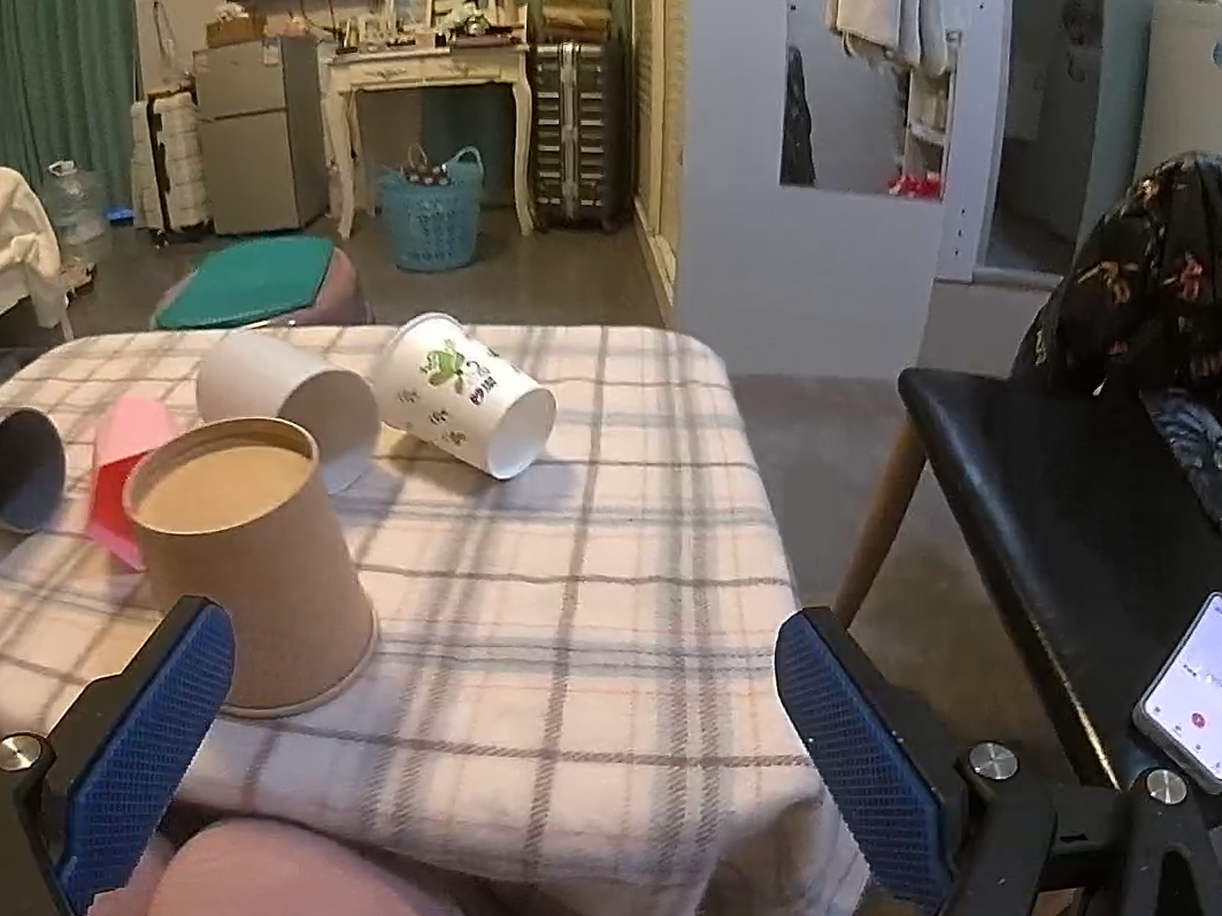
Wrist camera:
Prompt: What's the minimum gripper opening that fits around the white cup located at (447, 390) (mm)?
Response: 57 mm

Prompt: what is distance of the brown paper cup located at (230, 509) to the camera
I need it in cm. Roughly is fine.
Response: 22 cm

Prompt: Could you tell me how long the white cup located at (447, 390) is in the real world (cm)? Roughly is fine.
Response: 10 cm

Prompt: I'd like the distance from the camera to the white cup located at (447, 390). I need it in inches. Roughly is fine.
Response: 14 in

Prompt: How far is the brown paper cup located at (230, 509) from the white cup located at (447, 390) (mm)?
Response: 157 mm

